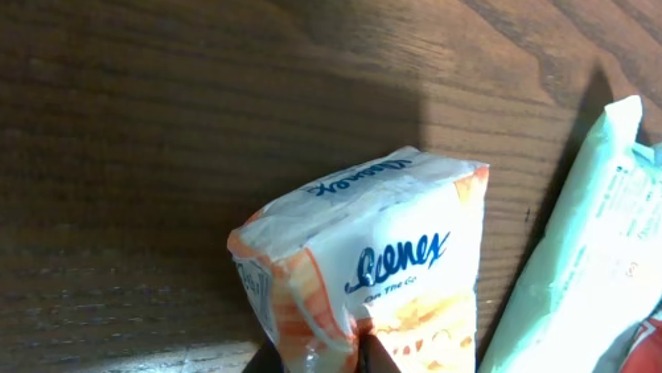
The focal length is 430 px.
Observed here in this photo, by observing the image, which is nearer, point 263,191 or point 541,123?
point 263,191

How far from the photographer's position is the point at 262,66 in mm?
86

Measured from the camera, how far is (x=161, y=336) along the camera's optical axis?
0.088 metres

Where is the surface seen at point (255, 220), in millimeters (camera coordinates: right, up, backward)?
(-15, -7, -84)

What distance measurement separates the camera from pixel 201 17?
78mm

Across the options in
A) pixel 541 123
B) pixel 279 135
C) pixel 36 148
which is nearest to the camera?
pixel 36 148

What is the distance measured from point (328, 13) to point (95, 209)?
0.060 meters

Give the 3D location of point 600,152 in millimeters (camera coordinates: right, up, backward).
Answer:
(84, 10, -136)

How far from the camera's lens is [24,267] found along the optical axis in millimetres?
71

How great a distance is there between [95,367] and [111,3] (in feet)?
0.223

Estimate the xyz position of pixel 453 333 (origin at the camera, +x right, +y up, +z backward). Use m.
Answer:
(0.027, -0.033, -0.096)

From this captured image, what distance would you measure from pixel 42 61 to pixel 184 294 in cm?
5.0

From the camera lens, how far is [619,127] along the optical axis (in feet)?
0.448

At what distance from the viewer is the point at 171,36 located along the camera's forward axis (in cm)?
7.6

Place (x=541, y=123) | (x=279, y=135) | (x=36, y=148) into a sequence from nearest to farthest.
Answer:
1. (x=36, y=148)
2. (x=279, y=135)
3. (x=541, y=123)

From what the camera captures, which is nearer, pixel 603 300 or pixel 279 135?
pixel 279 135

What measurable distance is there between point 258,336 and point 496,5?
0.338 ft

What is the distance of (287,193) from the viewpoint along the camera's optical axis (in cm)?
9.1

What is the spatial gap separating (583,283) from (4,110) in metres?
0.155

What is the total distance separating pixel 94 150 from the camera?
7.3 cm

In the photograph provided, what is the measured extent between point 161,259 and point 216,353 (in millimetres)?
27

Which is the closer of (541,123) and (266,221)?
(266,221)

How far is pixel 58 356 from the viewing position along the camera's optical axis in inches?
3.05
